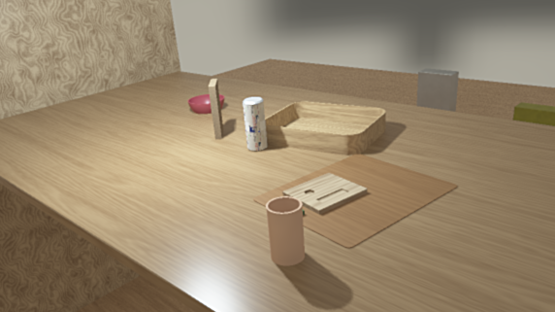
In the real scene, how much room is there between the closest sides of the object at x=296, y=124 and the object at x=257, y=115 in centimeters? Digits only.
1.0

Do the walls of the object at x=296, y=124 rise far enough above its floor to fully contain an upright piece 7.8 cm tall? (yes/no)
No.

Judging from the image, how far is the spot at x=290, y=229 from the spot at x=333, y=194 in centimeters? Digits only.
25.5

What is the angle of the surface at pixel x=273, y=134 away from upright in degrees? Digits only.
0

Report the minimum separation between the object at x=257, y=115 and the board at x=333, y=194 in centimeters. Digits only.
24.8

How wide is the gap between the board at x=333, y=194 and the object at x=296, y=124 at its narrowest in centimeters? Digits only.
13.6

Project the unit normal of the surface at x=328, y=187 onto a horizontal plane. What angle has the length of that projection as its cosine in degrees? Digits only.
89

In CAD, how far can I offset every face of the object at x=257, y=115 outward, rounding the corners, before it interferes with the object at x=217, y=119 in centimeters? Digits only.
11.4

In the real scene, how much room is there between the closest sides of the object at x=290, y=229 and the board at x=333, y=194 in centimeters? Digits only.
11.9

